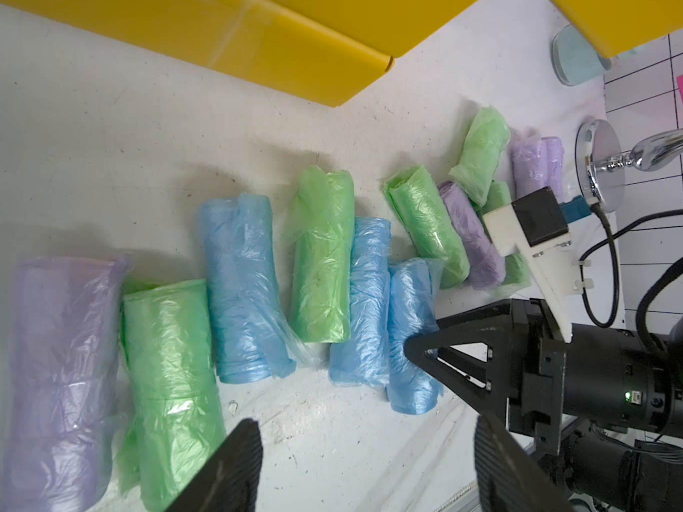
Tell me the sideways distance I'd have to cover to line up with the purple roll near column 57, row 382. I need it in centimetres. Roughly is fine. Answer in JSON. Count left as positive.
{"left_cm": 13}

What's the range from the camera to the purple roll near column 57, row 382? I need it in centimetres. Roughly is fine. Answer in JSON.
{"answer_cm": 14}

